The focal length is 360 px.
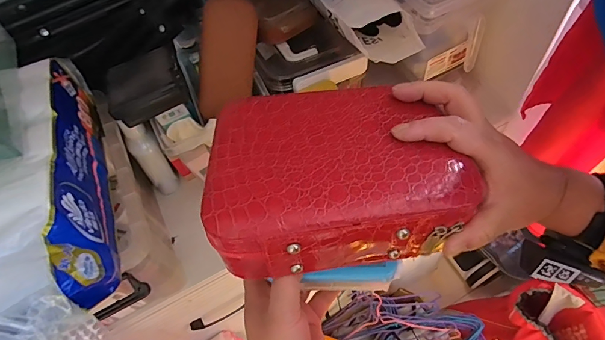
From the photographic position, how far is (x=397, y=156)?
0.261 meters

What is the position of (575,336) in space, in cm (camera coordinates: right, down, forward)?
(68.5, 41.8, 83.0)

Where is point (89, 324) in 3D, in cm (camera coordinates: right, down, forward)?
(-15.5, 11.4, 28.8)

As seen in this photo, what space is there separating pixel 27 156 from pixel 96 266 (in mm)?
137

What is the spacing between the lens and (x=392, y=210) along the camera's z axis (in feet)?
0.773

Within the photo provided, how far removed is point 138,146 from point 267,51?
24.1cm

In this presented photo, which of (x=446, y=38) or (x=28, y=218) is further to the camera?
(x=446, y=38)

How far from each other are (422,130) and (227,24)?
0.332 m

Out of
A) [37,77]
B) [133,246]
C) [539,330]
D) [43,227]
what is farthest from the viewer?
[539,330]

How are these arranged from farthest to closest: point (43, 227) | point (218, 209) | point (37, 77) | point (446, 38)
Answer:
point (446, 38) > point (37, 77) > point (43, 227) > point (218, 209)

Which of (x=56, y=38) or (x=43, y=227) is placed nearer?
(x=43, y=227)

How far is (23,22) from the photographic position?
0.531m

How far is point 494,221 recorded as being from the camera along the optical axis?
0.838ft

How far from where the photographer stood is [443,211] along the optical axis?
237mm

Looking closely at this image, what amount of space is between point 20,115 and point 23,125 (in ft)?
0.063

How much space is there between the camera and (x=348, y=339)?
1025mm

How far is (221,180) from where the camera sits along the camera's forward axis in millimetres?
260

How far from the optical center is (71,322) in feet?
0.929

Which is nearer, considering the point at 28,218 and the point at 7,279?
the point at 7,279

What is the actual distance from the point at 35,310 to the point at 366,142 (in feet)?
0.849

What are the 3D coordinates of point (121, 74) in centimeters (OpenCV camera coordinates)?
(-23.0, -12.3, 50.6)

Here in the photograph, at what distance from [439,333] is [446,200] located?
0.875 metres

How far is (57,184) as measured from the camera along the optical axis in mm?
351
